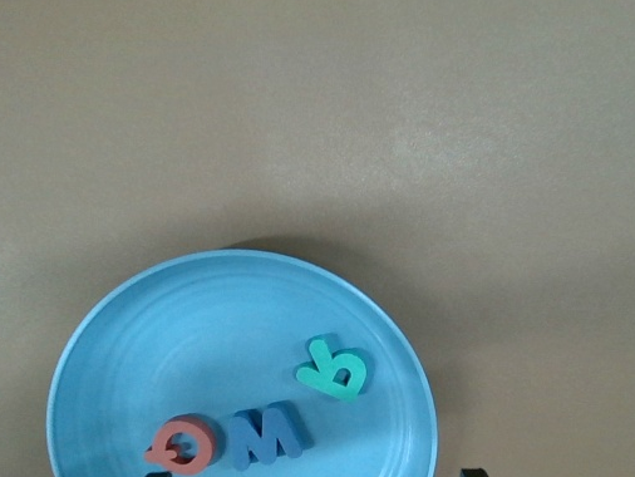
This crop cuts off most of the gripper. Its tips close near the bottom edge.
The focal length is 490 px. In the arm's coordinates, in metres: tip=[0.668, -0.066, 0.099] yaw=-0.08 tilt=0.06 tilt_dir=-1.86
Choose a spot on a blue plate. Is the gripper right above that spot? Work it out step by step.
Blue plate: at (206, 334)
Where the gripper would land: (330, 383)
Gap right in the image ≈ -0.066 m
Gap up in the image ≈ 0.024 m
Image right, in the arm's axes = (cos(yaw), sin(yaw)) = (cos(-0.08), sin(-0.08)) = (0.997, -0.080)
Image up, in the arm's axes = (-sin(yaw), cos(yaw)) = (0.080, 0.997)
Move = gap right × image right + gap up × image up = -0.066 × (0.997, -0.080) + 0.024 × (0.080, 0.997) = (-0.064, 0.029) m
Target = tip + move = (0.668, -0.066) + (-0.064, 0.029) = (0.604, -0.037) m
Length of the move = √((-0.064)² + 0.029²) = 0.070 m
Lined up (within 0.02 m)? 0.070 ≥ 0.02, so no
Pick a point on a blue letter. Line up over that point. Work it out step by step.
Blue letter: at (245, 441)
Where the gripper would land: (330, 383)
Gap right in the image ≈ -0.047 m
Gap up in the image ≈ -0.033 m
Image right, in the arm's axes = (cos(yaw), sin(yaw)) = (cos(-0.08), sin(-0.08)) = (0.997, -0.080)
Image up, in the arm's axes = (-sin(yaw), cos(yaw)) = (0.080, 0.997)
Move = gap right × image right + gap up × image up = -0.047 × (0.997, -0.080) + (-0.033) × (0.080, 0.997) = (-0.049, -0.029) m
Target = tip + move = (0.668, -0.066) + (-0.049, -0.029) = (0.619, -0.095) m
Length of the move = √((-0.049)² + (-0.029)²) = 0.057 m
Lined up already (within 0.02 m)? 0.057 ≥ 0.02, so no
